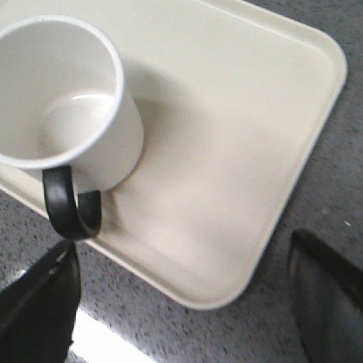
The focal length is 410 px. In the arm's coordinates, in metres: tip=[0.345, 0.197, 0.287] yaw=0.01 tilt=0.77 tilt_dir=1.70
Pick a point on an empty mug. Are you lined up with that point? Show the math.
Empty mug: at (53, 101)
Going straight down, the gripper lands at: (218, 300)
Error right in the image ≈ -0.122 m
Error up in the image ≈ 0.150 m
Image right, in the arm's axes = (cos(yaw), sin(yaw)) = (cos(0.01), sin(0.01)) = (1.000, 0.010)
Image up, in the arm's axes = (-sin(yaw), cos(yaw)) = (-0.010, 1.000)
Move = error right * image right + error up * image up = -0.122 * (1.000, 0.010) + 0.150 * (-0.010, 1.000) = (-0.123, 0.149) m
New position = tip + move = (0.345, 0.197) + (-0.123, 0.149) = (0.222, 0.346) m
Length of the move = sqrt((-0.123)^2 + 0.149^2) = 0.193 m
Lined up (within 0.02 m)? 0.193 >= 0.02, so no
